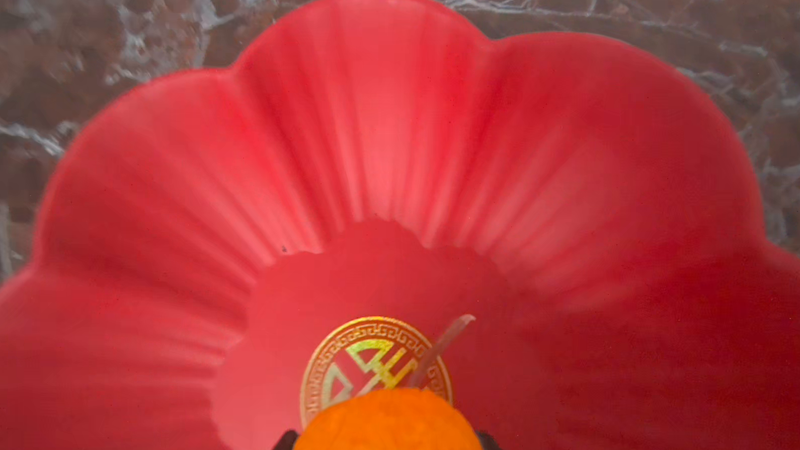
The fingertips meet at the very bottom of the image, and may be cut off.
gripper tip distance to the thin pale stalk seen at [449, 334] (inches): 2.1
